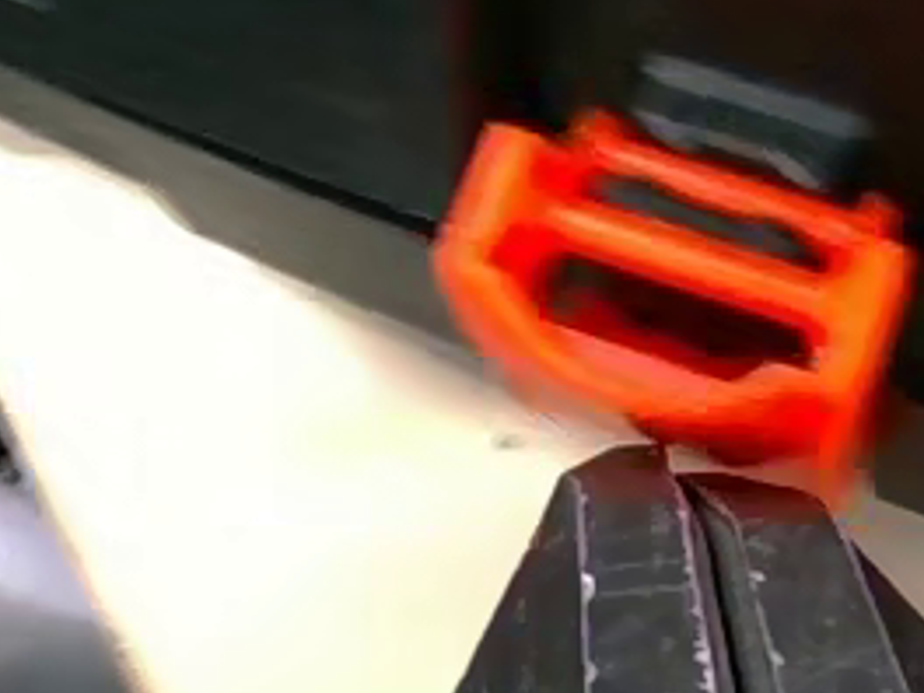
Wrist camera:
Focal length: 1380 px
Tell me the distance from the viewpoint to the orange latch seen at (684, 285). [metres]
Maybe 0.083 m.
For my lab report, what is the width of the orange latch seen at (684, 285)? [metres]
0.017 m, roughly.
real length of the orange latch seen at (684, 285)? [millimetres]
Looks like 27 mm.
